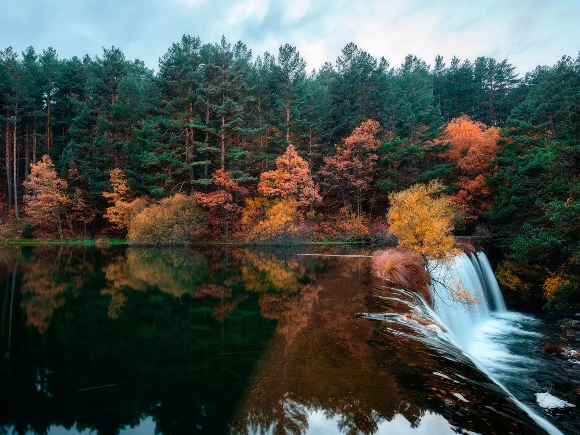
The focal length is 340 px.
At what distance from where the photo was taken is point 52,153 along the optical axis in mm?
39464

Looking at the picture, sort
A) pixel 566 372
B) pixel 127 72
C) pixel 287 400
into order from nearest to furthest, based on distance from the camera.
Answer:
pixel 287 400
pixel 566 372
pixel 127 72

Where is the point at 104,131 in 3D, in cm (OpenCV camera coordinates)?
(-2058, -950, 3663)

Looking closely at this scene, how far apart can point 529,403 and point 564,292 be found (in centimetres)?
704

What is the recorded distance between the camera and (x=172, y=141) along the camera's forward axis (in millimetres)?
33252

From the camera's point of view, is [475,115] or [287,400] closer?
[287,400]

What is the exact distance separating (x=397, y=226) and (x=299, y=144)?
22708 millimetres

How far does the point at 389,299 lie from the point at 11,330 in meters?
10.9

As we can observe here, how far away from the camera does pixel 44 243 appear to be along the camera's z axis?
3151 cm

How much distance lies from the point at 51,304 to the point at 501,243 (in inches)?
1041

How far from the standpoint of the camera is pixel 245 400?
5.37m

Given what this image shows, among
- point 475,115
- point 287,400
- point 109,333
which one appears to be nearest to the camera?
point 287,400

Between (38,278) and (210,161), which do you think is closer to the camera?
(38,278)

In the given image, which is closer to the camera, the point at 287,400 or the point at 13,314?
the point at 287,400

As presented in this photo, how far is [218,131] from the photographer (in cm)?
3401

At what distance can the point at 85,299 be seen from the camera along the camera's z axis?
1163 centimetres

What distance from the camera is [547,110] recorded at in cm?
2984

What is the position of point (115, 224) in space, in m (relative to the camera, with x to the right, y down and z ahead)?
(-19.03, 0.78, 36.39)

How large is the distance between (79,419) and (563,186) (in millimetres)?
20424

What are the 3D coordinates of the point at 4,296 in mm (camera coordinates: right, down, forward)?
(-10112, 2799, 11585)

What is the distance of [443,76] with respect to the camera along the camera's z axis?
5869cm

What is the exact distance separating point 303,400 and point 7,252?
28.3 metres

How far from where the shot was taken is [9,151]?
1516 inches
